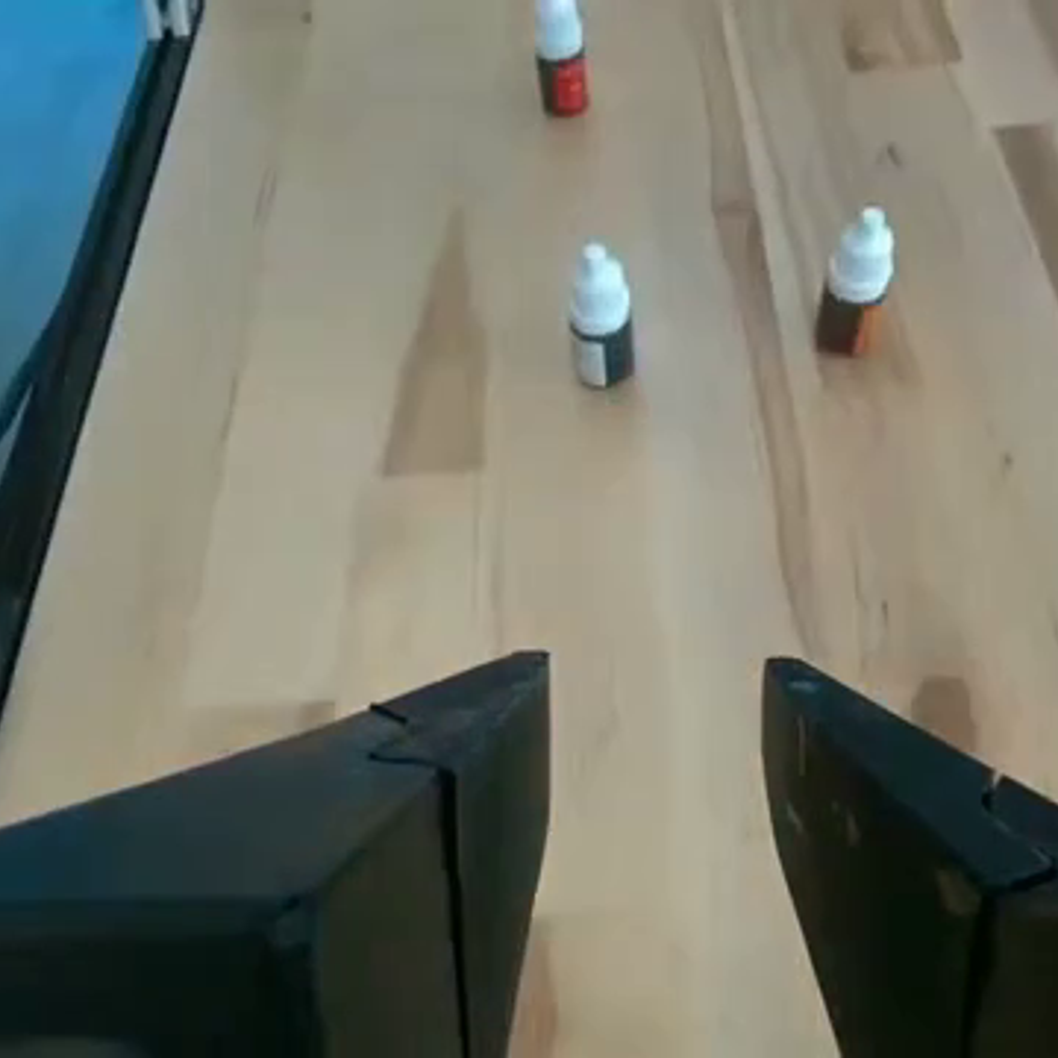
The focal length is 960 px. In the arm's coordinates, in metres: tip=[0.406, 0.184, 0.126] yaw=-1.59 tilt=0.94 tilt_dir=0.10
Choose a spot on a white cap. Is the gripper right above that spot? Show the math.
White cap: pixel (862, 268)
Going straight down, the gripper lands at: (714, 921)
Error right in the image ≈ 0.055 m
Error up in the image ≈ 0.164 m
Image right, in the arm's axes = (cos(yaw), sin(yaw)) = (cos(-1.59), sin(-1.59)) = (-0.019, -1.000)
Image up, in the arm's axes = (-sin(yaw), cos(yaw)) = (1.000, -0.019)
Move = error right × image right + error up × image up = 0.055 × (-0.019, -1.000) + 0.164 × (1.000, -0.019) = (0.163, -0.058) m
New position = tip + move = (0.406, 0.184) + (0.163, -0.058) = (0.569, 0.126) m
Length of the move = √(0.163² + (-0.058)²) = 0.173 m
Lined up (within 0.02 m)? 0.173 ≥ 0.02, so no
